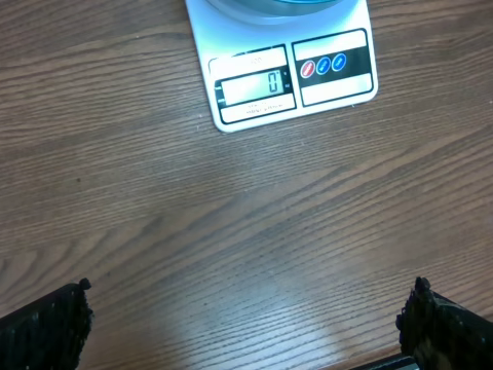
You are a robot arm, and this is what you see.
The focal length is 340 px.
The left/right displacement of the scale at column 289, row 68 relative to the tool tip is 3.2 cm to the right.
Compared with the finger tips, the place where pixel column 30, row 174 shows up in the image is higher.
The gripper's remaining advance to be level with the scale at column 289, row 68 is 23.5 cm.
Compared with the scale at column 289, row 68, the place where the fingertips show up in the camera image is lower.
